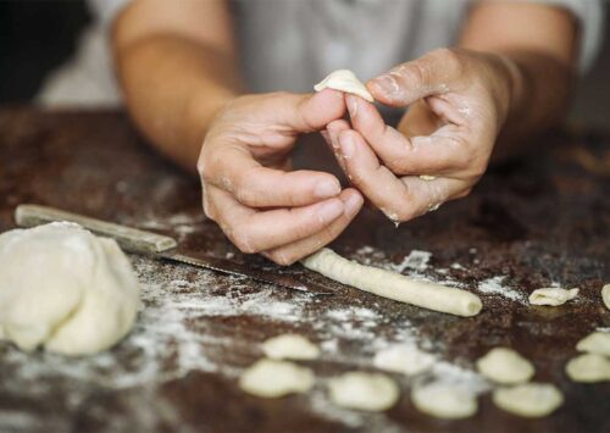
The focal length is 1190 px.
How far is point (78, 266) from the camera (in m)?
0.627
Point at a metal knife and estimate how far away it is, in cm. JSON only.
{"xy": [156, 246], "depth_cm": 72.0}
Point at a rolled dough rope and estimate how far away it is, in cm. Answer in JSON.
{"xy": [393, 284], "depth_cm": 67.4}
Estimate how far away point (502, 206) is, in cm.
85.2
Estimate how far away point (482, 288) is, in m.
0.703
